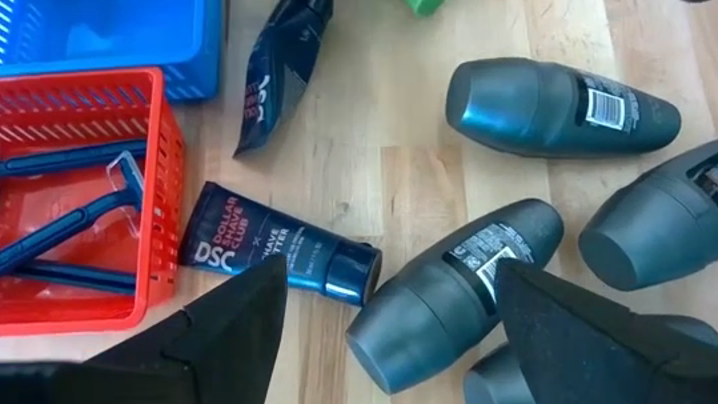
Is a finger opening of 60 millimeters too small for one of the grey bottles?
Answer:
No
The grey bottles is the target. Which way does the dark blue tube have to move in the image to reach it, right or left?
Answer:
Right
